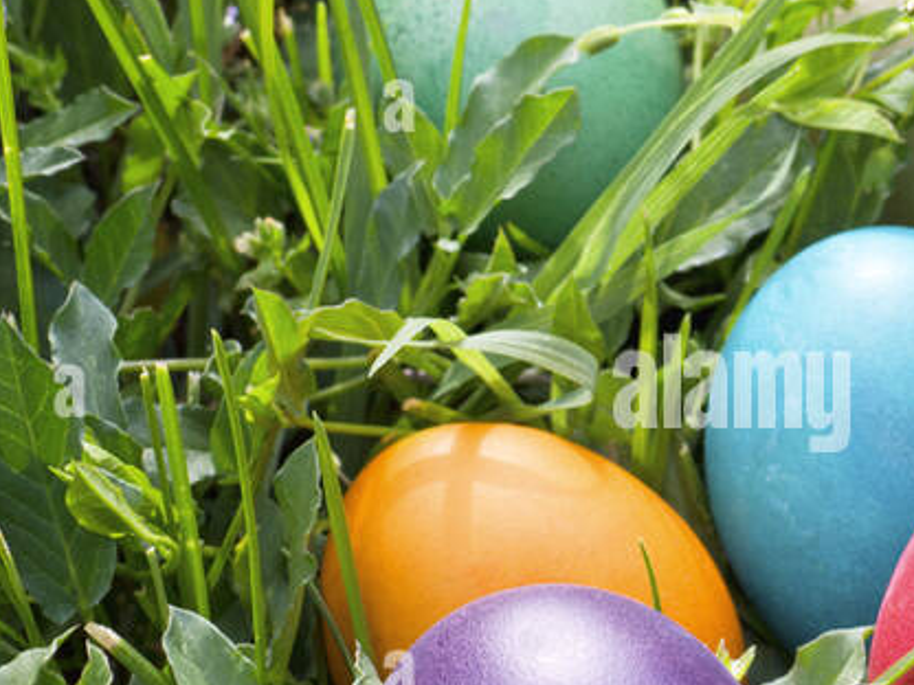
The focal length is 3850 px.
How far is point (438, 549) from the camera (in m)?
0.45
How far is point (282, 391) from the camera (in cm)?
46.0
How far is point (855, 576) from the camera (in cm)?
46.9
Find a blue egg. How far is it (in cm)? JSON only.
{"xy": [862, 416], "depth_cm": 46.5}
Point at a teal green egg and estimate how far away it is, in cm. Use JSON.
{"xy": [519, 3], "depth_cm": 48.9}
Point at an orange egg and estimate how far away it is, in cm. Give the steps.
Position in the image: (510, 536)
Edges: (332, 541), (701, 543)
Size in pixels = sqrt((701 - 332)^2 + (543 - 541)^2) = 369 px
True size: about 4.3 cm
Depth = focal length * true size / size in pixels = 3850 * 4.3 / 369 = 44.9 cm
